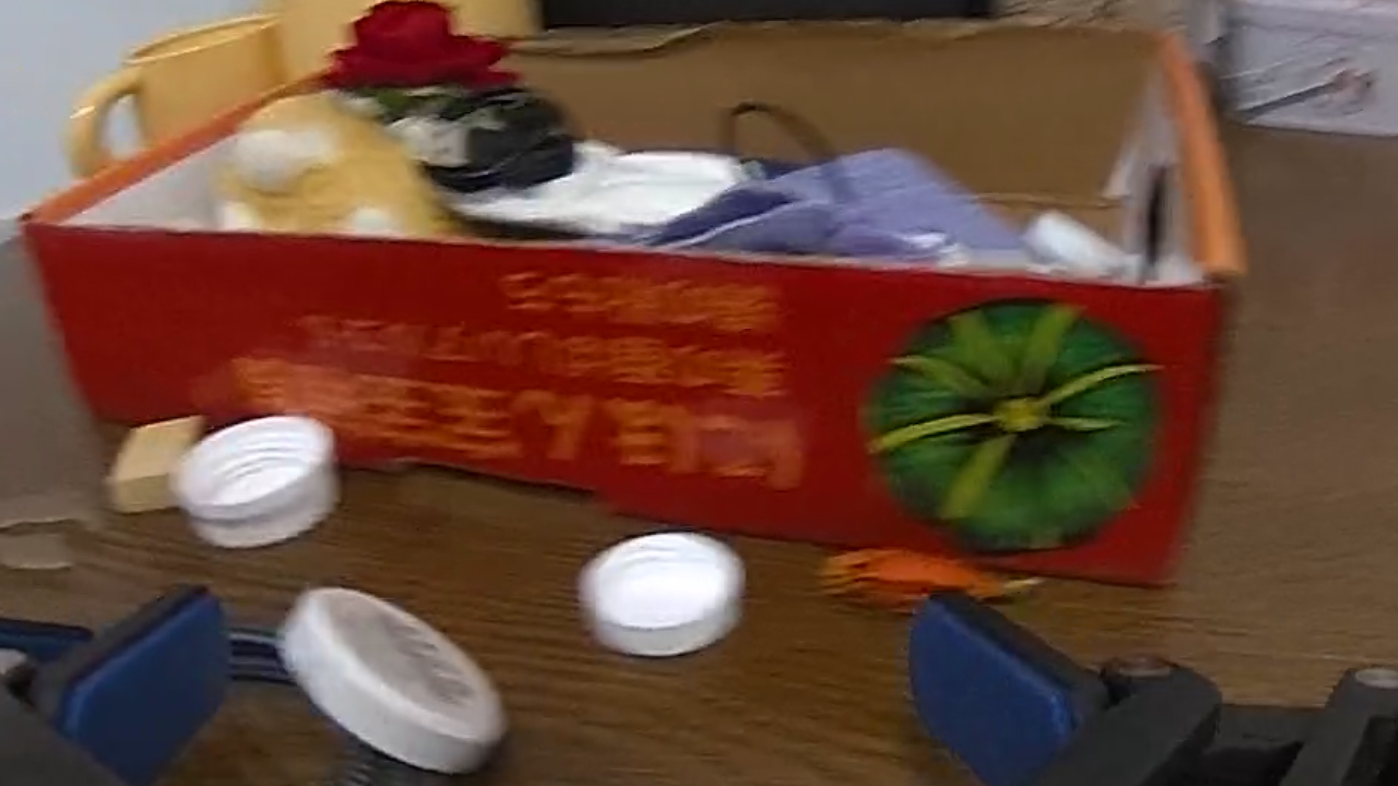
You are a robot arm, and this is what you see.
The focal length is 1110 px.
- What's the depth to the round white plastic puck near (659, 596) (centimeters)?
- Looks like 21.9 cm.
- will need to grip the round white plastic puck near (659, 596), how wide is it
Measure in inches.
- Just about 1.3 in.
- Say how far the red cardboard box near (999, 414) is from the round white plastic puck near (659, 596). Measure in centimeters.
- That's roughly 7.7 cm.
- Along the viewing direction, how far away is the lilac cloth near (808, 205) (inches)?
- 10.3 in, roughly.
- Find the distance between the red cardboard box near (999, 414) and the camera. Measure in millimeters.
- Its depth is about 204 mm.
